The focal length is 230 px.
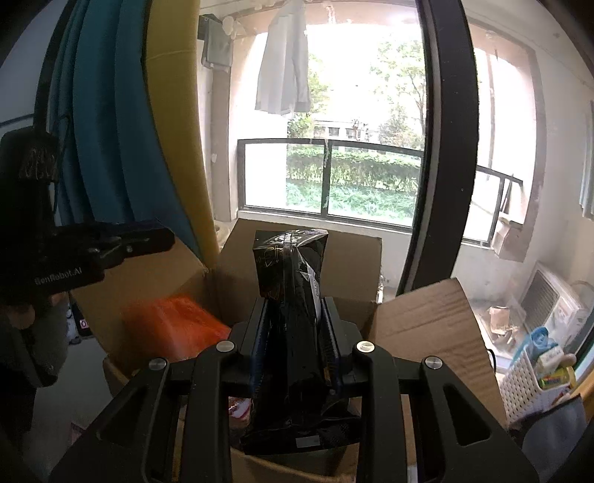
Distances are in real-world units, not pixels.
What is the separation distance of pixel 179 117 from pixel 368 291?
1.236 feet

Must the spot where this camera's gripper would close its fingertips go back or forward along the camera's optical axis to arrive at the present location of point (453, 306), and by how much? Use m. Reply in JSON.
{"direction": "forward", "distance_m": 0.069}

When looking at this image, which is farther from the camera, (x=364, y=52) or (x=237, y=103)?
(x=237, y=103)

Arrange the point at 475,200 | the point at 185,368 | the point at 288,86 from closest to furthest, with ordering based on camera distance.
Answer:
the point at 185,368, the point at 288,86, the point at 475,200

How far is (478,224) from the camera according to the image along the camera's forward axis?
57.73 inches

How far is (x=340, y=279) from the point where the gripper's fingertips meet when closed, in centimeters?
21.1

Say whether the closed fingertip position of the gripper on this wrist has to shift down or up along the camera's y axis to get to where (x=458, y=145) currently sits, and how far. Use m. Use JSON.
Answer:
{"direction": "up", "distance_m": 0.171}

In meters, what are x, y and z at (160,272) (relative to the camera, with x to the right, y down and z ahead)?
(-0.196, 0.042, 0.297)

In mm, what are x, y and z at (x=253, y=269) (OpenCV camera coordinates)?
(-63, 42, 360)

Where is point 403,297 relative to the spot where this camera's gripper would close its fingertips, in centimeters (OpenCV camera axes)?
(14.1, 3.3, 13.8)

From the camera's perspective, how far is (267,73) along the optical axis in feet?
3.213

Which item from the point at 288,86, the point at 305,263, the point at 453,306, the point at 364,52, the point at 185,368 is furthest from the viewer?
the point at 364,52

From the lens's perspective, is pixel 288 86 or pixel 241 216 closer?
pixel 288 86

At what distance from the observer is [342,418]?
0.075 meters

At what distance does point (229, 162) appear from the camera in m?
1.771

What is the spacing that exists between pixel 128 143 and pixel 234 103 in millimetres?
1673

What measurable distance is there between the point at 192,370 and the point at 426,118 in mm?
406

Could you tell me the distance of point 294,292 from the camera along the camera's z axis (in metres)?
0.108

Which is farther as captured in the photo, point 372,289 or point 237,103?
point 237,103

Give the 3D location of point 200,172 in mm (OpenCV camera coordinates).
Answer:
(-149, -115, 334)

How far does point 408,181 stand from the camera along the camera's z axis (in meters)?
1.545

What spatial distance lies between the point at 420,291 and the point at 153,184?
0.426 metres

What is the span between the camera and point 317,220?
1.825 metres

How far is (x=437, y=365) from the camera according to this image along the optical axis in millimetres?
61

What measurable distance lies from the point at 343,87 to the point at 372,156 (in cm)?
58.9

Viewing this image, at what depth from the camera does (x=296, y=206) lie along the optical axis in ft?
6.237

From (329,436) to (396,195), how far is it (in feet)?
5.879
